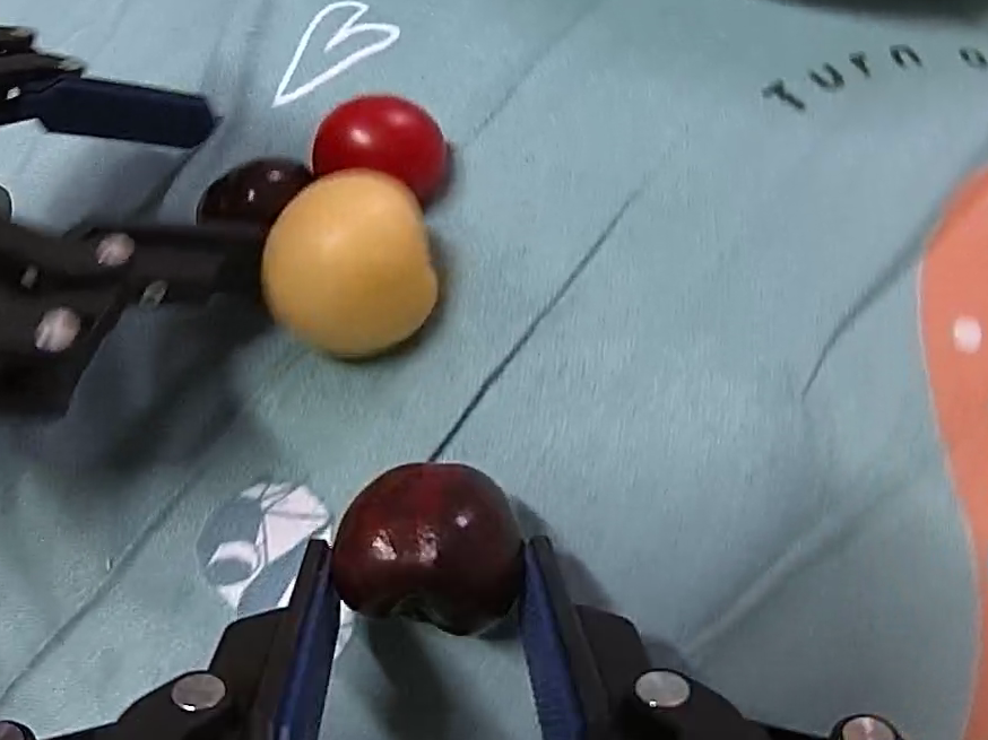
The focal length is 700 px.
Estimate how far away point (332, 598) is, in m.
0.11
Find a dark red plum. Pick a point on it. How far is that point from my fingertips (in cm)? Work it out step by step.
Where the fingertips would meet: pixel (439, 576), depth: about 12.9 cm
Dark red plum: pixel (427, 553), depth: about 10.6 cm
Forward = object depth - fingertip depth = 10.6 - 12.9 = -2.3 cm
Right of the fingertips: about -0.2 cm
Down from the fingertips: about -1.0 cm
Distance = sqrt(forward^2 + right^2 + down^2) = sqrt((-2.3)^2 + (-0.2)^2 + (-1.0)^2) = 2.5 cm
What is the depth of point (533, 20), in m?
0.19
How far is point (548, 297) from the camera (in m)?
0.15
